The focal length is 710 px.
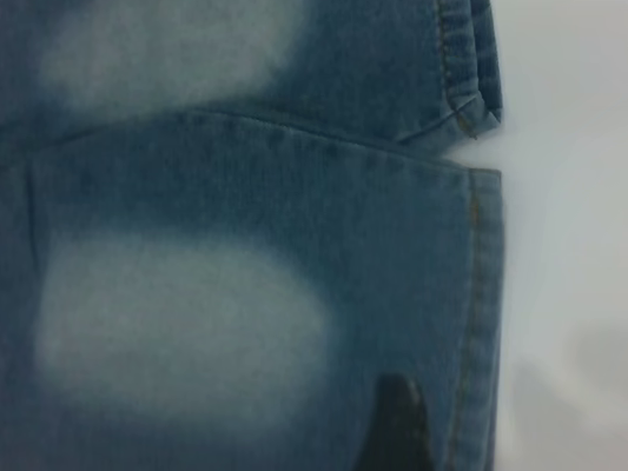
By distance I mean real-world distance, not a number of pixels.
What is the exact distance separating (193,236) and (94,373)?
88 millimetres

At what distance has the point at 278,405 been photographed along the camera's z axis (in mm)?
352

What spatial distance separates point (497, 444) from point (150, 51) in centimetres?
28.0

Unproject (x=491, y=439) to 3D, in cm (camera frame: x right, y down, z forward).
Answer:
(8.3, 9.5, 33.6)

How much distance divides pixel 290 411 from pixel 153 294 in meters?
0.094

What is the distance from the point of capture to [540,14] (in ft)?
1.220

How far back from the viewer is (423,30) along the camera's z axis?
1.223 feet

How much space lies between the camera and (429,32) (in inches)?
14.65

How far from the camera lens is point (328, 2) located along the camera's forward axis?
1.272ft

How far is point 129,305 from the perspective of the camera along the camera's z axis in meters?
0.378

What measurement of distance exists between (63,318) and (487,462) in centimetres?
22.8

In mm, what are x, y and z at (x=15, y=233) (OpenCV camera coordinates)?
(-165, -1, 402)

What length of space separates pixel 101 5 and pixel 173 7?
0.048m

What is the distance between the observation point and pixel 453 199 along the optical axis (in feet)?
1.153

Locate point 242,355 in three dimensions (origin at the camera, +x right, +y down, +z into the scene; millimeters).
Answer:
(-36, 60, 360)

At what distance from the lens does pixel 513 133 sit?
36.2 cm

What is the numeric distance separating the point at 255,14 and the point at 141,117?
0.277 feet

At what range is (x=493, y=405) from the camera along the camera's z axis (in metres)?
0.337
